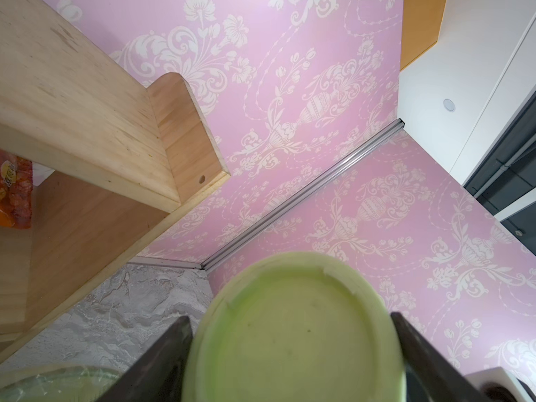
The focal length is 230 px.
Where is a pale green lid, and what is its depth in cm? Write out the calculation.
Location: (268, 363)
Edge pixels: (198, 328), (394, 328)
Size in the image = 394 - 198 = 196 px
Actual size ~ 7.4 cm
Distance from the camera = focal length * actual size / size in the image = 230 * 7.4 / 196 = 8.7 cm
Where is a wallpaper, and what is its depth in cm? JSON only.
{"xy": [394, 218], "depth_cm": 81.5}
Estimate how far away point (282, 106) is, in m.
0.579
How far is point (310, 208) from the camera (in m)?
0.931
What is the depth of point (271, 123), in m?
0.602
